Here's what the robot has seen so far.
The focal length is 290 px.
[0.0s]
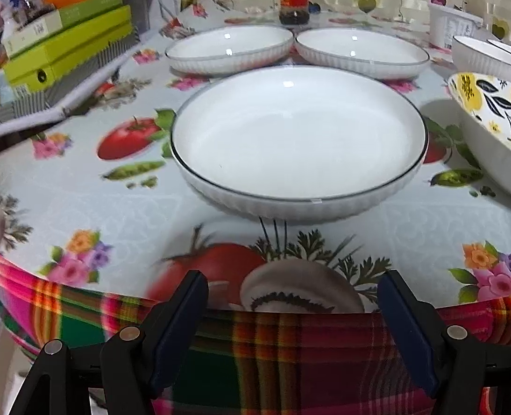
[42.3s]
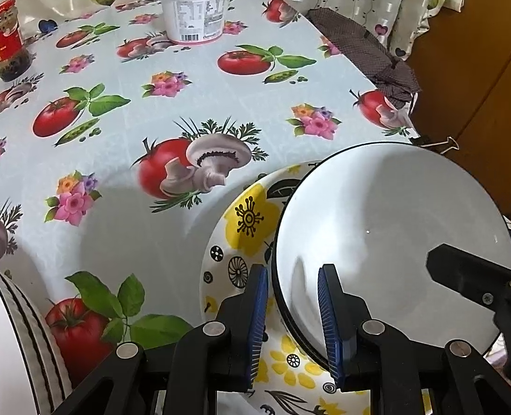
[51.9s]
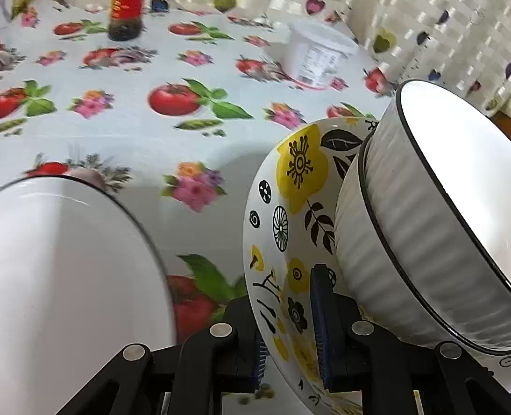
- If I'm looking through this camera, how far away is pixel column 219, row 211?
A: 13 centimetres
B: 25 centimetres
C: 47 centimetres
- B
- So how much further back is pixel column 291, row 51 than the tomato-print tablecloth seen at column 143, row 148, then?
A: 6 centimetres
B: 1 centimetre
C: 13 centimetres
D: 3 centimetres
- C
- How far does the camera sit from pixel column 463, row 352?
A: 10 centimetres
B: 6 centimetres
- B
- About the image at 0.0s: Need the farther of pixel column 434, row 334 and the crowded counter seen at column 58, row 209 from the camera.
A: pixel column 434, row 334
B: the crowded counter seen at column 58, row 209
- B
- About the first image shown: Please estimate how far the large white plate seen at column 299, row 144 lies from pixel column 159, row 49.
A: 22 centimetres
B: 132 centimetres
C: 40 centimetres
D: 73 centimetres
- C
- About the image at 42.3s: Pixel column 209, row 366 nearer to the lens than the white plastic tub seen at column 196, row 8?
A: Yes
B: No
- A
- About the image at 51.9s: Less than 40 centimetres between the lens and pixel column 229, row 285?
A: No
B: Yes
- B
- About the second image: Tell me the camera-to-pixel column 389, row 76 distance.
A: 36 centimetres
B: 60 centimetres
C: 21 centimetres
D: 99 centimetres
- B
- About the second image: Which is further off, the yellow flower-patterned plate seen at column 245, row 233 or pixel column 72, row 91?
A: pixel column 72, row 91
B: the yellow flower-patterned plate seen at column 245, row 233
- A
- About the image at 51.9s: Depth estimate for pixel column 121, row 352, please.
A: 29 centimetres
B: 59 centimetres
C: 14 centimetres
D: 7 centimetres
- D
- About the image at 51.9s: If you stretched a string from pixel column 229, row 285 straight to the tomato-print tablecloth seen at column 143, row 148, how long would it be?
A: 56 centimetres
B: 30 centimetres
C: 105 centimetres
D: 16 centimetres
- D
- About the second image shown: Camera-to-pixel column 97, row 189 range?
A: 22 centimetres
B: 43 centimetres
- A
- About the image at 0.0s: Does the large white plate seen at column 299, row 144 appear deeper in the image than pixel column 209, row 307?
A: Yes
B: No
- A
